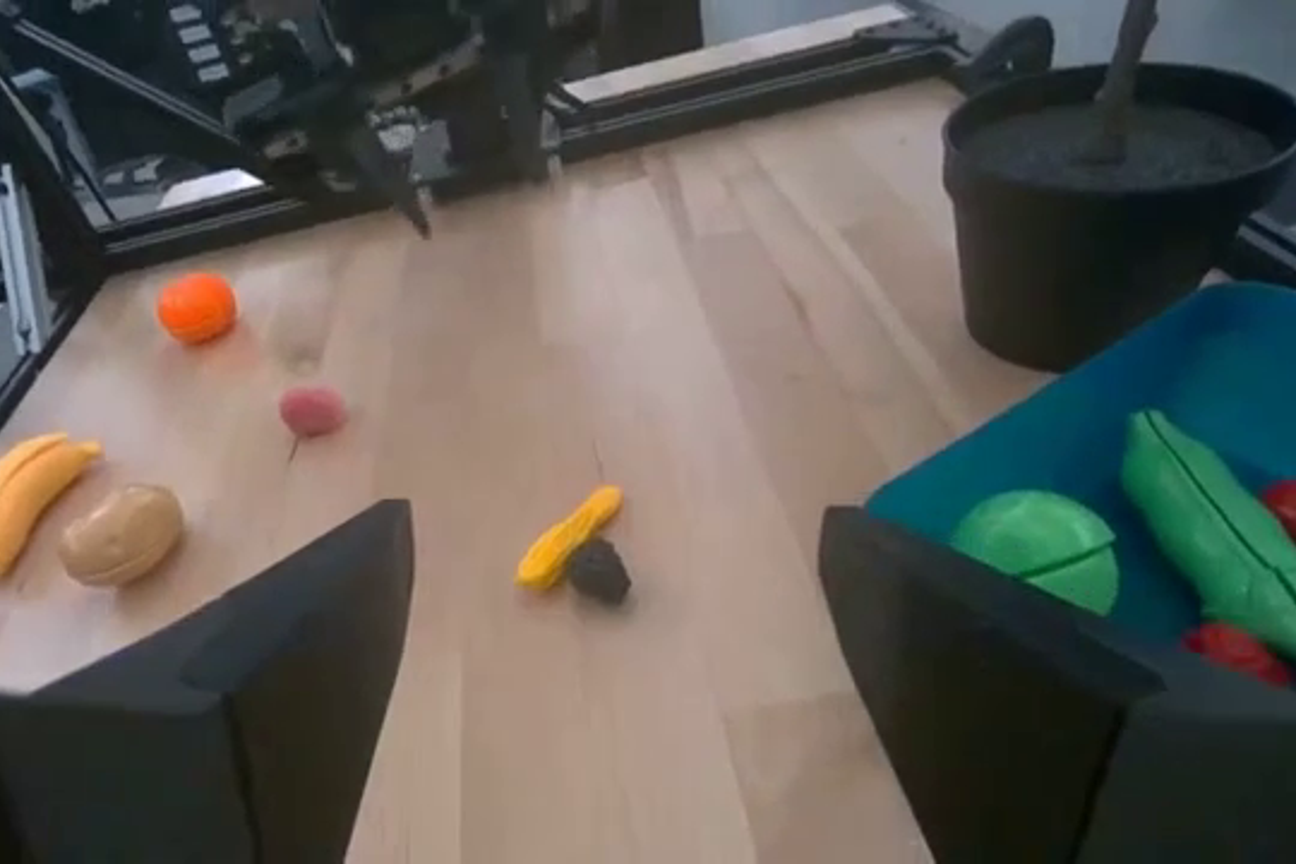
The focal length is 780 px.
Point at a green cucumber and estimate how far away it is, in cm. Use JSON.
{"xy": [1222, 538], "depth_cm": 24.5}
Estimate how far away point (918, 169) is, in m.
0.510
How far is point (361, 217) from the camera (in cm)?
65.6
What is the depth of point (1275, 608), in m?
0.228
